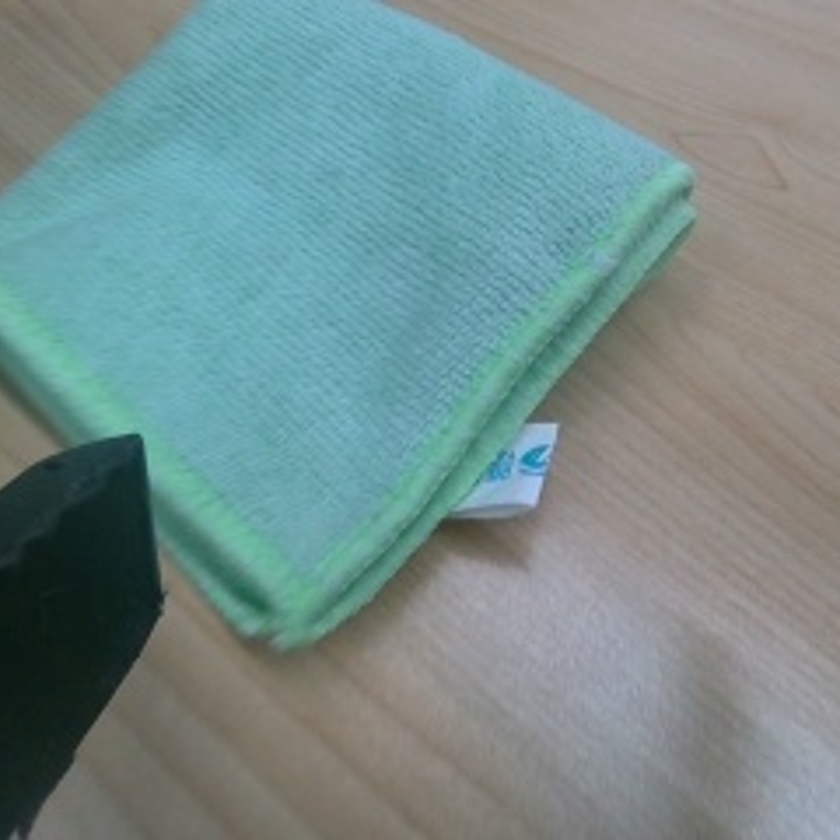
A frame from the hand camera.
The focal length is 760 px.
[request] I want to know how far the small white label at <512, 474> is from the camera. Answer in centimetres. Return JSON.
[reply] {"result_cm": 14.0}
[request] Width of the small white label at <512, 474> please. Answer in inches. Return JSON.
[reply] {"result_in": 0.4}
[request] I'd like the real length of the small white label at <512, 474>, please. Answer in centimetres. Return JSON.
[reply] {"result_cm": 2.0}
